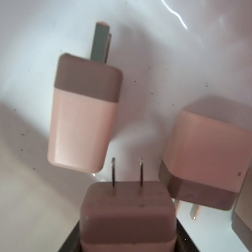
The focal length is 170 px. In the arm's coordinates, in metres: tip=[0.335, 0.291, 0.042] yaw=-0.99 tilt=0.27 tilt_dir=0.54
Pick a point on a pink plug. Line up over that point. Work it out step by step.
Pink plug: at (125, 217)
Where the gripper would land: (129, 226)
Gap right in the image ≈ -0.003 m
Gap up in the image ≈ 0.021 m
Image right, in the arm's axes = (cos(yaw), sin(yaw)) = (cos(-0.99), sin(-0.99)) = (0.549, -0.836)
Image up, in the arm's axes = (-sin(yaw), cos(yaw)) = (0.836, 0.549)
Move = gap right × image right + gap up × image up = -0.003 × (0.549, -0.836) + 0.021 × (0.836, 0.549) = (0.016, 0.014) m
Target = tip + move = (0.335, 0.291) + (0.016, 0.014) = (0.351, 0.305) m
Length of the move = √(0.016² + 0.014²) = 0.021 m
Lined up before moving (within 0.02 m)? 0.021 ≥ 0.02, so no
